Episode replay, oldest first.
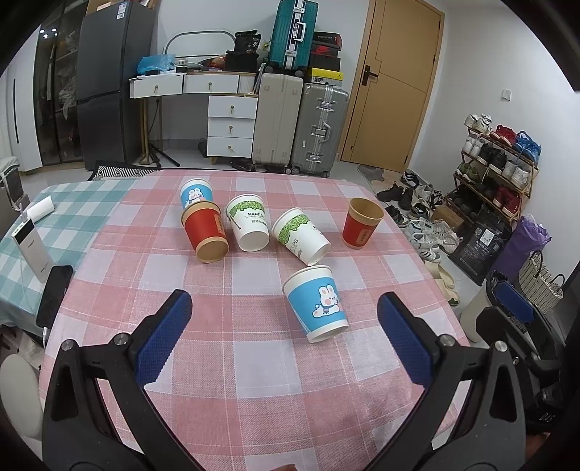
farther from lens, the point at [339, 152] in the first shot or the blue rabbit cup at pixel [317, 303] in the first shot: The point at [339, 152] in the first shot.
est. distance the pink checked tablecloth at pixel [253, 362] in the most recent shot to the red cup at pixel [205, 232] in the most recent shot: 22.1 cm.
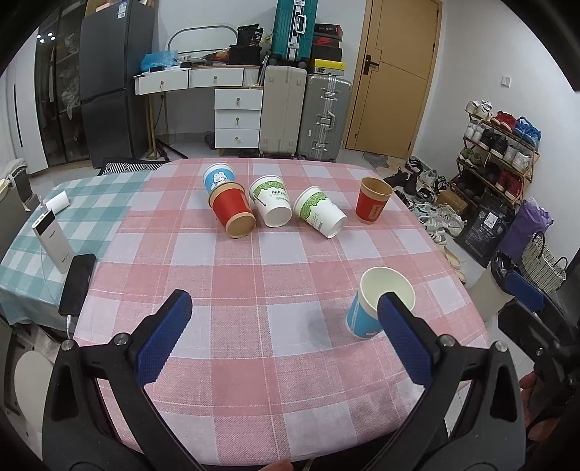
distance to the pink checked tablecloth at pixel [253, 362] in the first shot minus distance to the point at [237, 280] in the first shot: -10.3 cm.
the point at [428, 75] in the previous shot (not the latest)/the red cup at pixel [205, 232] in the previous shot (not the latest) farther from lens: The point at [428, 75] in the previous shot (not the latest).
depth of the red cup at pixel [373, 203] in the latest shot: 44.2 cm.
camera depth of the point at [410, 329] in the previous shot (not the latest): 7.8 cm.
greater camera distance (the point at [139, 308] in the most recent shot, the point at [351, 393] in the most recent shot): The point at [139, 308] in the most recent shot.
